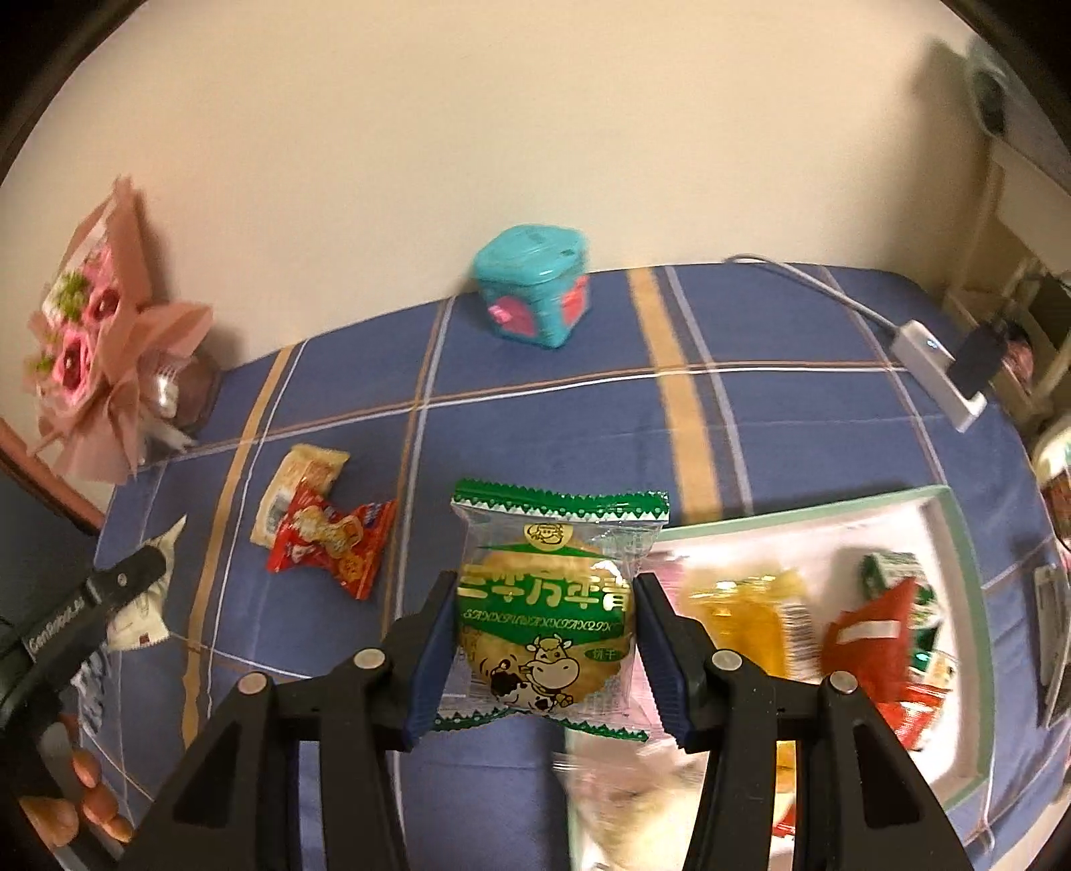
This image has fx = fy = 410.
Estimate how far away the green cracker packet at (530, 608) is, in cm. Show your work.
Actual span ≈ 4.6 cm
Edges: (457, 603), (635, 617)
Span in pixels = √((635 - 457)² + (617 - 603)²) = 179 px
Depth = focal length · actual span / span in pixels = 410 · 4.6 / 179 = 10.5 cm
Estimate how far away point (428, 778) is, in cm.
19.3
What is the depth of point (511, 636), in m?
0.096
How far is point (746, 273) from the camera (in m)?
0.365
